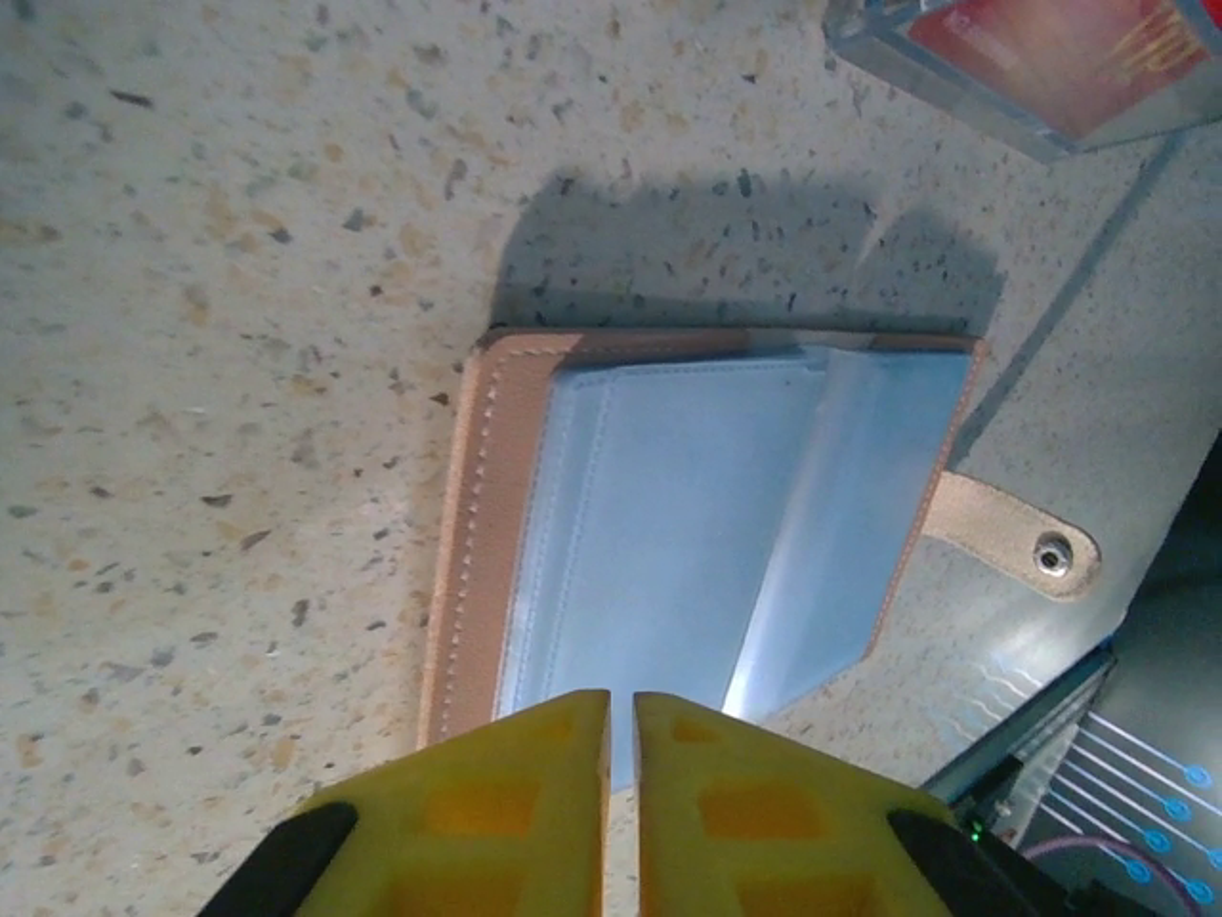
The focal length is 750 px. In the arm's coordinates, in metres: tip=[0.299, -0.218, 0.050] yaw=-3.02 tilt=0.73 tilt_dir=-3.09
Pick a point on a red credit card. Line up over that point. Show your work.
Red credit card: at (1075, 62)
Going straight down, the gripper lands at: (484, 604)
Gap right in the image ≈ 0.129 m
Gap up in the image ≈ 0.071 m
Image right, in the arm's axes = (cos(yaw), sin(yaw)) = (cos(-3.02), sin(-3.02)) = (-0.993, -0.121)
Image up, in the arm's axes = (-sin(yaw), cos(yaw)) = (0.121, -0.993)
Move = gap right × image right + gap up × image up = 0.129 × (-0.993, -0.121) + 0.071 × (0.121, -0.993) = (-0.120, -0.086) m
Goal = tip + move = (0.299, -0.218) + (-0.120, -0.086) = (0.179, -0.304) m
Length of the move = √((-0.120)² + (-0.086)²) = 0.148 m
Lined up to begin with (within 0.02 m)? 0.148 ≥ 0.02, so no
